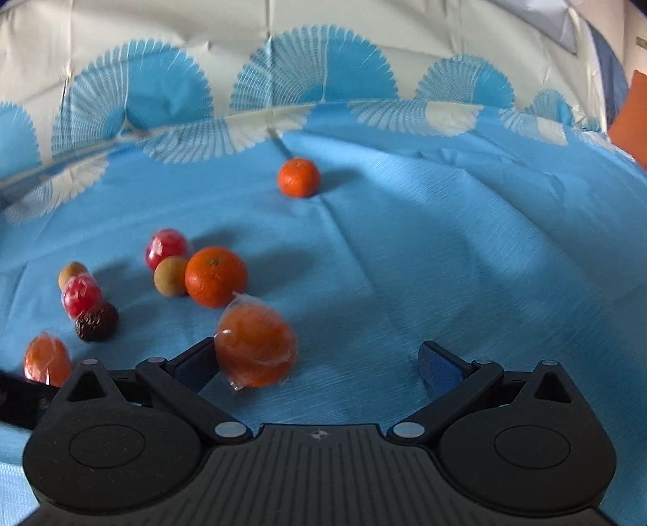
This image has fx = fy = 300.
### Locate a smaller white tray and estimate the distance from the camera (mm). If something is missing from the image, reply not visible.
not visible

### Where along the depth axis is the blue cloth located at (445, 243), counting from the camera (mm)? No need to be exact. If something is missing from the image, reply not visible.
Around 208 mm

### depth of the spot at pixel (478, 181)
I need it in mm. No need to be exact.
Around 226 mm

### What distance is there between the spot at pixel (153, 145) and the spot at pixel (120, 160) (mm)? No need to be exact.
Around 53 mm

